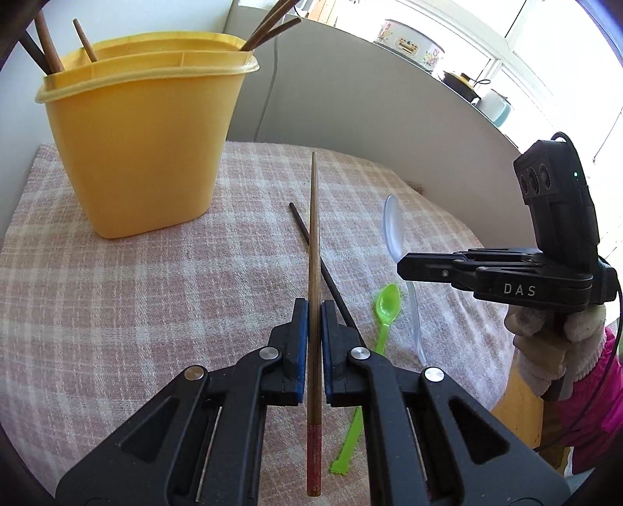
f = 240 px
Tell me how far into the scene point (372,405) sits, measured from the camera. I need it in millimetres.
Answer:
56 mm
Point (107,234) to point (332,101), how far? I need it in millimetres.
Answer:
400 mm
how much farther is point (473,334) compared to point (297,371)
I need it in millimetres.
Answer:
160 mm
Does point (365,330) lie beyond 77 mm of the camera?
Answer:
yes
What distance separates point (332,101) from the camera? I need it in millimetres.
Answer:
376 mm
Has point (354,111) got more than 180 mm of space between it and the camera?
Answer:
yes
